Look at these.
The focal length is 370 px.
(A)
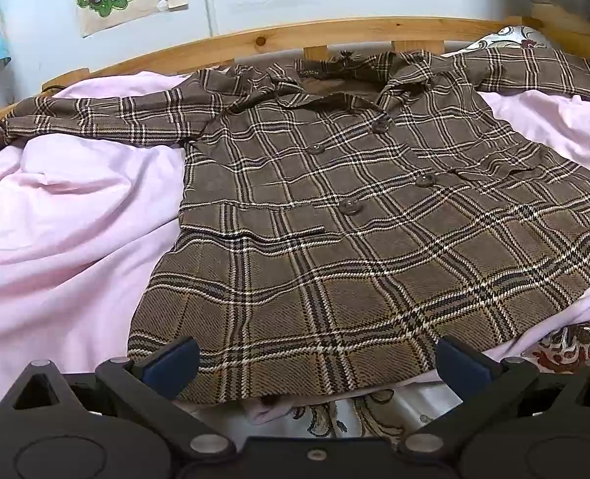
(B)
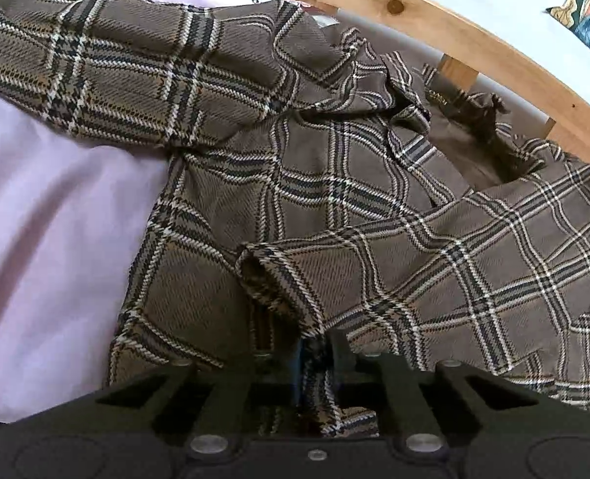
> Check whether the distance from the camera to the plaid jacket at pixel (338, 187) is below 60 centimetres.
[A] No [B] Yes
[B] Yes
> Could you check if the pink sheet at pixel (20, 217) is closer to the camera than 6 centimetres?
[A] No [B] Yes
[A] No
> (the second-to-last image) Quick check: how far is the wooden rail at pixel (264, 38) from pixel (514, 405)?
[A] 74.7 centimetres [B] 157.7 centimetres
[A] 74.7 centimetres
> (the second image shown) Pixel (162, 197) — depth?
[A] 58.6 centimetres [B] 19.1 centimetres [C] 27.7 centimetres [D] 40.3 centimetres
[B] 19.1 centimetres
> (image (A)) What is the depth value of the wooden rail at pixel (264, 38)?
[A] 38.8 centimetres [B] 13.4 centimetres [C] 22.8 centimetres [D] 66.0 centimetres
[D] 66.0 centimetres
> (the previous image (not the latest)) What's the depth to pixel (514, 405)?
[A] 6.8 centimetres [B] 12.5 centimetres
[A] 6.8 centimetres
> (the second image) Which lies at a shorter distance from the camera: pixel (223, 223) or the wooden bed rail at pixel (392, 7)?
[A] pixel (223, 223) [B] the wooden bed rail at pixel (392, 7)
[A] pixel (223, 223)
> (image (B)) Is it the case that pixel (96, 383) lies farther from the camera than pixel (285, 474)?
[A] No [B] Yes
[B] Yes
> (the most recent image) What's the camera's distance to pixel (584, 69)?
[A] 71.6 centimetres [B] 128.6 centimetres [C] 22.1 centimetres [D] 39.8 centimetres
[D] 39.8 centimetres
